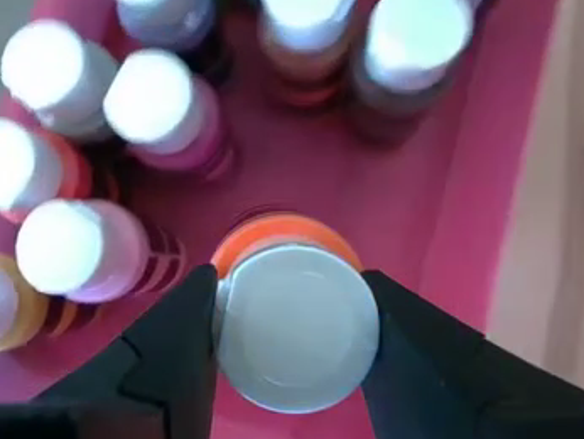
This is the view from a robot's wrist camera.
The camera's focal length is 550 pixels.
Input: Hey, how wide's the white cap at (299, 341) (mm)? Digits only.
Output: 25
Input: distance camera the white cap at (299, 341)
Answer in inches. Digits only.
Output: 3.4
